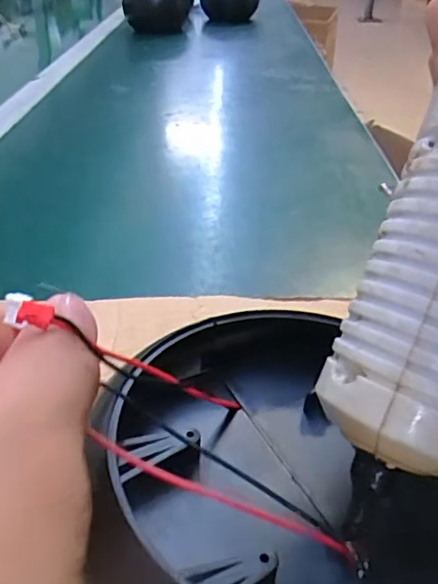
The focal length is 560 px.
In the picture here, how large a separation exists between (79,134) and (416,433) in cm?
56.4

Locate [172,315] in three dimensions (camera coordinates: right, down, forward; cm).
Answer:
(-2.7, 1.4, 32.1)

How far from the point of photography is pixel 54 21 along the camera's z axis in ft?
6.429

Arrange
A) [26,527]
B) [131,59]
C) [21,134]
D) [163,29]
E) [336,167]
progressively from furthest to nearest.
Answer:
[163,29] > [131,59] > [21,134] > [336,167] > [26,527]

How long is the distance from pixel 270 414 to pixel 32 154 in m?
0.457

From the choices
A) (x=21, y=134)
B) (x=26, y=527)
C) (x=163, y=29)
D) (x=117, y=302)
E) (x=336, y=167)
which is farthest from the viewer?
(x=163, y=29)

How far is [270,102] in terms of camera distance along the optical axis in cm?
70.3

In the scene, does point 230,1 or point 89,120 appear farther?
point 230,1

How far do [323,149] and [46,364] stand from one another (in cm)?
49.1

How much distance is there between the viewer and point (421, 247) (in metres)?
0.117

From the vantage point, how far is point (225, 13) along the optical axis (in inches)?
47.05

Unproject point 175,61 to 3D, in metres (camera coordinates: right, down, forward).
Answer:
(-0.069, -0.368, 0.864)

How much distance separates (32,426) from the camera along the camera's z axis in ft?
0.288

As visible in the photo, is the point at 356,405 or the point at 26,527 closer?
the point at 26,527

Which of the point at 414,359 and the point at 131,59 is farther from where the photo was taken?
the point at 131,59

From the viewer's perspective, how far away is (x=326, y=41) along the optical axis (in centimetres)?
198.2

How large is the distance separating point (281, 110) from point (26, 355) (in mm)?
621

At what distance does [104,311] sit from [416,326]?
23.2 cm

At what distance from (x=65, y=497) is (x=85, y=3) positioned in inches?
102.90

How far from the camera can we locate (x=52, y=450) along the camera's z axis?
3.41 inches

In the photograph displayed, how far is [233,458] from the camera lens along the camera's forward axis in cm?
15.6

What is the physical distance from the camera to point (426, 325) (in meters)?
0.114

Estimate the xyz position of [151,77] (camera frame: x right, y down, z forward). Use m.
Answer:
(-0.098, -0.312, 0.785)
